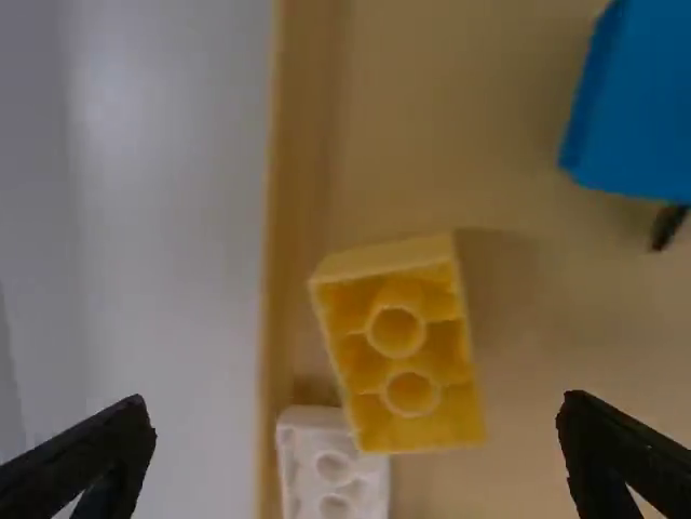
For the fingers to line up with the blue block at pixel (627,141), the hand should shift 0.04 metres right.
